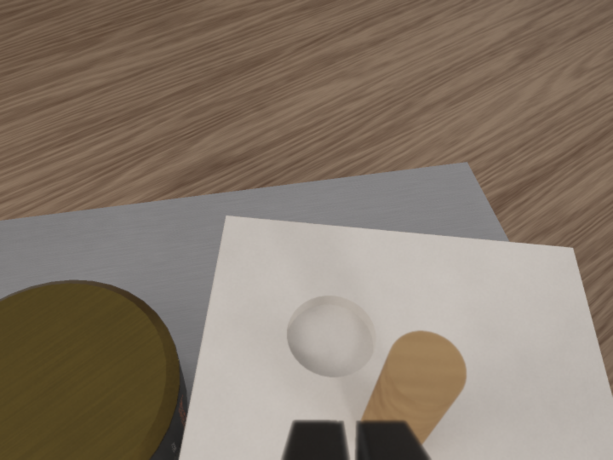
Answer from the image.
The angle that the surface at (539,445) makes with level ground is 0°.
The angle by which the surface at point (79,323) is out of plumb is 90°.
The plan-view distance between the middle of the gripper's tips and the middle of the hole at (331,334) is 6.0 centimetres.
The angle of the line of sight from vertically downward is 37°.
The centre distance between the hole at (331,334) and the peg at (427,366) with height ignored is 3.6 centimetres.
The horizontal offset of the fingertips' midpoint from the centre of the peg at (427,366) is 3.6 centimetres.
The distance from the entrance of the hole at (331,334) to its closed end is 0.6 centimetres.
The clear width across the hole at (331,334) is 3.0 centimetres.
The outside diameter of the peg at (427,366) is 1.9 centimetres.
